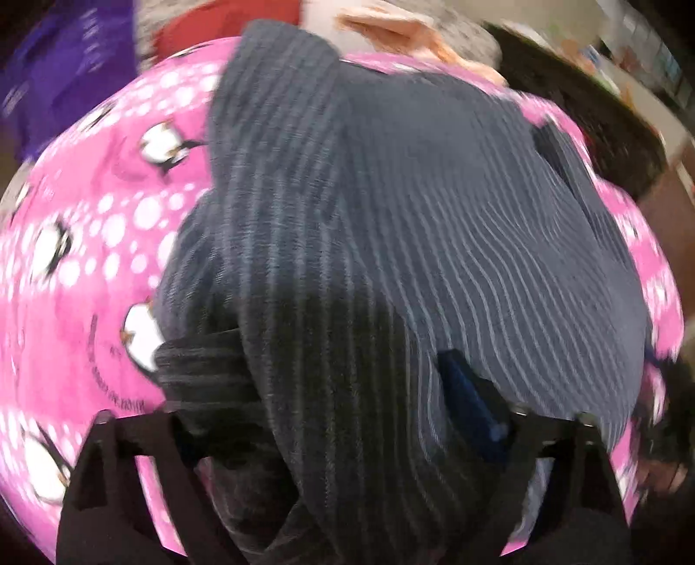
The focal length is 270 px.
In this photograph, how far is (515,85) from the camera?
2.445 feet

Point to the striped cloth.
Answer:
(391,226)

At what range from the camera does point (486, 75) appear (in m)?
0.492

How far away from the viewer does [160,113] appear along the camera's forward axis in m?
0.159

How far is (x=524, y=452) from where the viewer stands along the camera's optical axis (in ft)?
0.141

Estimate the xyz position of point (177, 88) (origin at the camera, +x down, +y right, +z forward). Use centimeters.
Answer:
(-18.4, -15.6, 16.5)

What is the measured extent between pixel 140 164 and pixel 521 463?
0.280 metres

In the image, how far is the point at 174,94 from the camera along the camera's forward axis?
0.164 meters

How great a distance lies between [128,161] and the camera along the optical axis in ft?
0.486

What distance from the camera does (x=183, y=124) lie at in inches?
6.49

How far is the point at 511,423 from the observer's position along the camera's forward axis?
55 millimetres

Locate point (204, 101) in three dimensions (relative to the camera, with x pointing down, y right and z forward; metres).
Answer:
(-0.158, -0.121, 0.169)
